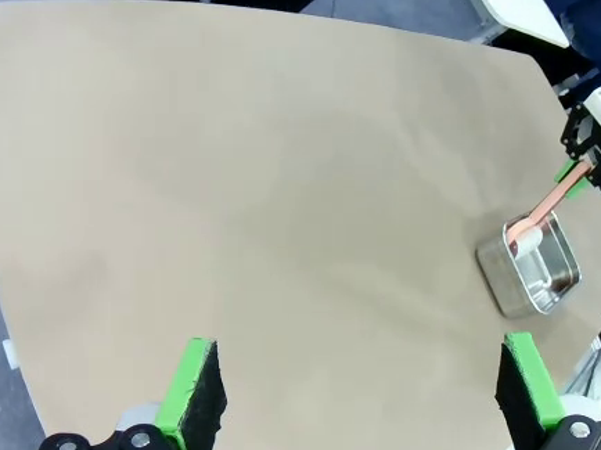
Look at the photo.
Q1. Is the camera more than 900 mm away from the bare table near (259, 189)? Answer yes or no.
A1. No

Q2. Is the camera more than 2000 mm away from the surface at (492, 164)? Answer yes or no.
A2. No

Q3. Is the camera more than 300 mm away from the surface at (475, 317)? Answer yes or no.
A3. Yes

